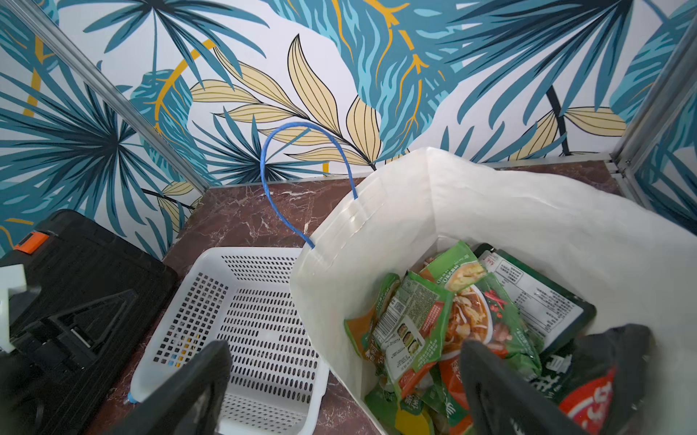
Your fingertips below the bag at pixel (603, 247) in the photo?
Yes.
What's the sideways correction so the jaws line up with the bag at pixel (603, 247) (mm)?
Best guess: 236 mm right.
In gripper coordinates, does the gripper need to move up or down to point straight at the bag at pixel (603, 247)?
The gripper should go down.
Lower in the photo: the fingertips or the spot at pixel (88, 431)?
In the photo, the spot at pixel (88, 431) appears lower than the fingertips.
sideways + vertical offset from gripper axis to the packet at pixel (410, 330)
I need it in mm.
Move 90 mm right and 190 mm down.
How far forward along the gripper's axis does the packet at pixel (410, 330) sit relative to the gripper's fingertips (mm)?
Around 169 mm to go.
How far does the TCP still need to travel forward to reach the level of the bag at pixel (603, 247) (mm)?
About 125 mm along the axis.
